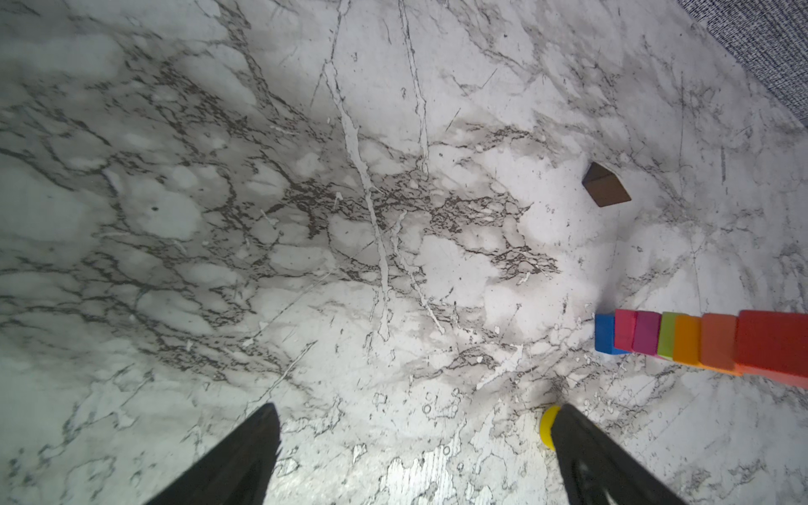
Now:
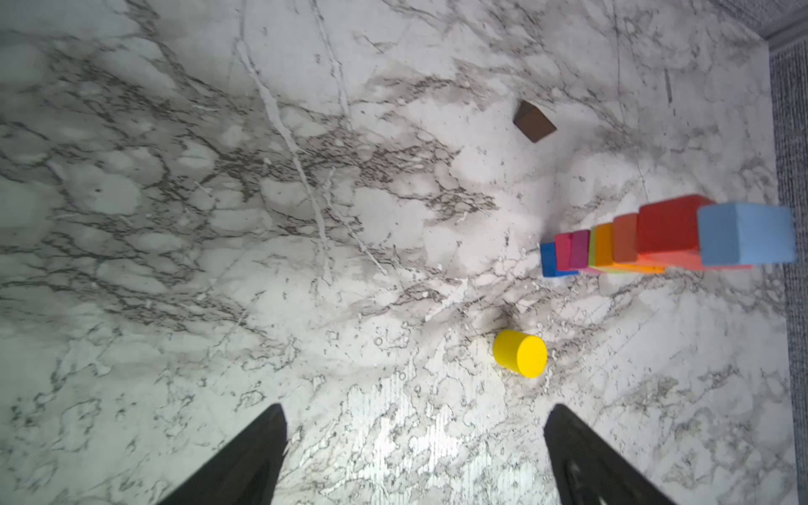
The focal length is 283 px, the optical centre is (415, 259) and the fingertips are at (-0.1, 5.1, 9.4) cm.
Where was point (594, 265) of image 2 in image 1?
[665, 355]
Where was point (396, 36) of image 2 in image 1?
[482, 80]
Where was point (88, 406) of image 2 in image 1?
[100, 465]
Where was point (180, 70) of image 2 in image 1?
[264, 86]
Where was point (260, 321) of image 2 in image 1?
[307, 376]
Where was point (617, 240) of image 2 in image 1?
[704, 340]
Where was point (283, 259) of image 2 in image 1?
[340, 307]
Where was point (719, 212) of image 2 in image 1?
out of view
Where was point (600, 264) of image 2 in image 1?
[678, 358]
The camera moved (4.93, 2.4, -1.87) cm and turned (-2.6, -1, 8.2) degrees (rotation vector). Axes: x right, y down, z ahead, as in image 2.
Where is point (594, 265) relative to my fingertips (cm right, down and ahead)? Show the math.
Same point in image 1: (665, 355)
Lens distortion: small
Without the rotation = (665, 355) rotated by (2.6, 1, -8.2) degrees = (681, 305)
Disparity in x = 681 − 594 = 87 px
Pixels from centre = 681 − 415 = 266 px
Depth = (focal length × move right − pixels from centre × move ahead) ÷ disparity = (283 × 4.93 − 266 × (-1.87)) ÷ 87 = (1395.19 − (-497.42)) ÷ 87 = 1892.61 ÷ 87 = 21.8 cm
Right of the camera = (x − centre x) × depth ÷ focal length = (594 − 415) × 21.8 ÷ 283 = 13.8 cm
Down from the camera = (y − centre y) × depth ÷ focal length = (265 − 259) × 21.8 ÷ 283 = 0.5 cm
Offset = (right, down, depth) − fingertips = (13.8, 0.5, 21.8) − (-0.1, 5.1, 9.4) = (13.9, -4.6, 12.4) cm
Between the fingers? no
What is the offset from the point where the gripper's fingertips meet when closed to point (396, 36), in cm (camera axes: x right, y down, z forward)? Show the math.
Same point in image 1: (482, 80)
Lens distortion: small
Without the rotation = (482, 80) rotated by (2.6, 1, -8.2) degrees = (461, 52)
Disparity in x = 461 − 396 = 65 px
Pixels from centre = 461 − 415 = 46 px
Depth = (focal length × move right − pixels from centre × move ahead) ÷ disparity = (283 × 4.93 − 46 × (-1.87)) ÷ 65 = (1395.19 − (-86.02)) ÷ 65 = 1481.21 ÷ 65 = 22.8 cm
Right of the camera ≈ -1.6 cm
Down from the camera ≈ -16.8 cm
Offset = (right, down, depth) − fingertips = (-1.6, -16.8, 22.8) − (-0.1, 5.1, 9.4) = (-1.5, -21.9, 13.4) cm
Between the fingers? no
